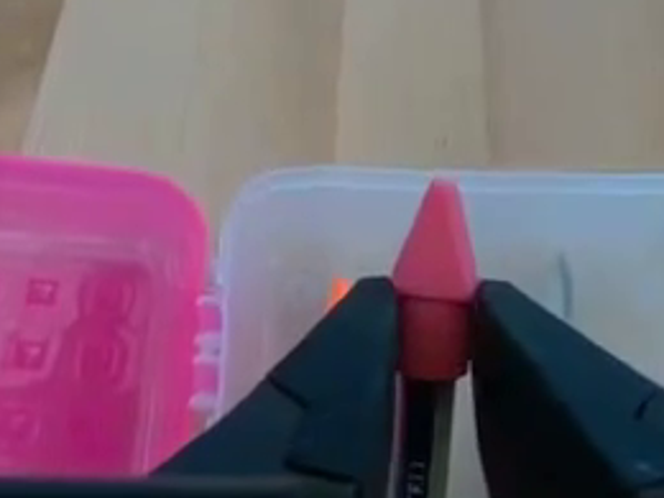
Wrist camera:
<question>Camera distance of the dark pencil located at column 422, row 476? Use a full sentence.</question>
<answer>The range from the camera to the dark pencil located at column 422, row 476 is 10.1 cm.</answer>
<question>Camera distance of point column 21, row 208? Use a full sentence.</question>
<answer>The range from the camera to point column 21, row 208 is 21.5 cm.</answer>
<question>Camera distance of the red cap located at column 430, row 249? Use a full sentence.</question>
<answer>The range from the camera to the red cap located at column 430, row 249 is 10.4 cm.</answer>
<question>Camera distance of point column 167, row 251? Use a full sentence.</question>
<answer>The range from the camera to point column 167, row 251 is 22.6 cm.</answer>
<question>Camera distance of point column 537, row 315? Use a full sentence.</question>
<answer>The range from the camera to point column 537, row 315 is 9.1 cm.</answer>
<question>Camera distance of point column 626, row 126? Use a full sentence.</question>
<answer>The range from the camera to point column 626, row 126 is 25.9 cm.</answer>
